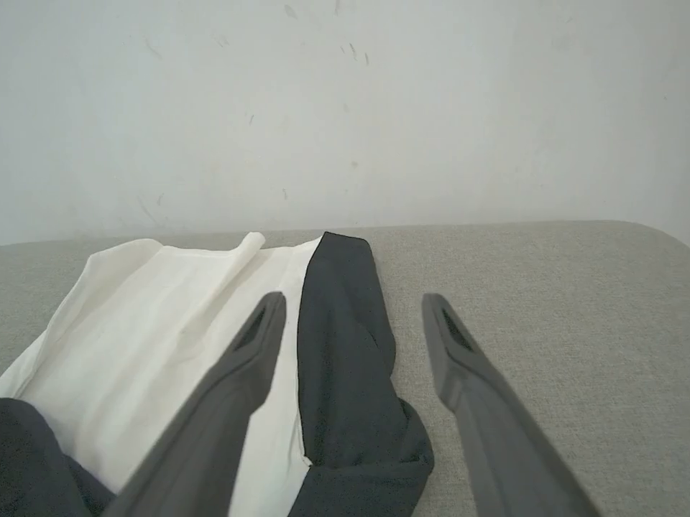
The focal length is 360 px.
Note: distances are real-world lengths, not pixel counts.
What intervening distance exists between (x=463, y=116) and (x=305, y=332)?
16.25 inches

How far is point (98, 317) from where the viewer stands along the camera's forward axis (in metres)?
0.363

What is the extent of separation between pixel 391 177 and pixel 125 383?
1.522 feet

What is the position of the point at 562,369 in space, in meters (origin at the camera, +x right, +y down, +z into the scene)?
(0.172, 0.088, 0.274)

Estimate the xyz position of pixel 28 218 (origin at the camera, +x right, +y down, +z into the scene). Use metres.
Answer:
(-0.629, -0.079, 0.703)

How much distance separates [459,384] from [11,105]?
0.782 metres

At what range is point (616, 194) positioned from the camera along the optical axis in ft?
1.933

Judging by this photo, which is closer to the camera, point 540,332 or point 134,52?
point 540,332

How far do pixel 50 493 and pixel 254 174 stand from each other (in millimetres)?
487

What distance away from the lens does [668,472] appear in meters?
0.209

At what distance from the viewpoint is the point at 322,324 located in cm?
30.5

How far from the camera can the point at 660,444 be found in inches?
8.76

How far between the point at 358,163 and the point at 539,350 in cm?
40.0

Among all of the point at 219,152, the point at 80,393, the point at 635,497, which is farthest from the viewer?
the point at 219,152

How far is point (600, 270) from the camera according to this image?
1.233 feet

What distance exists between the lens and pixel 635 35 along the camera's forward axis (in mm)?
440

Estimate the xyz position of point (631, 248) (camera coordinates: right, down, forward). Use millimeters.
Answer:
(345, -13, 412)

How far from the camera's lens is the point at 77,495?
216 mm

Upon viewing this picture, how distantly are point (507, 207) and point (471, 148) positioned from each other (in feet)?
0.448

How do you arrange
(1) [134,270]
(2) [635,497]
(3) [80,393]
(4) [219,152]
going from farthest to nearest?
(4) [219,152] > (1) [134,270] > (3) [80,393] > (2) [635,497]

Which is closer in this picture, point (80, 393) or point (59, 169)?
point (80, 393)

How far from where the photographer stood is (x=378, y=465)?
0.686 feet
